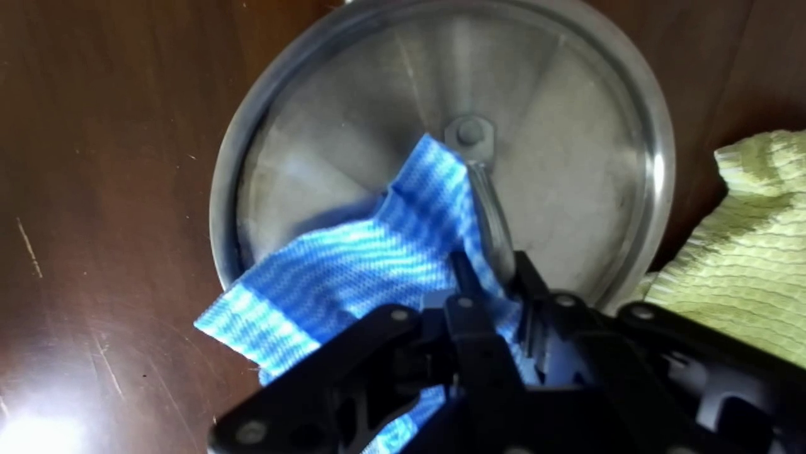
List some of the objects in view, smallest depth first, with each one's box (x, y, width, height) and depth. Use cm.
- round metal lid: [210, 0, 464, 305]; 22.3 cm
- yellow cloth: [636, 131, 170, 236]; 29.5 cm

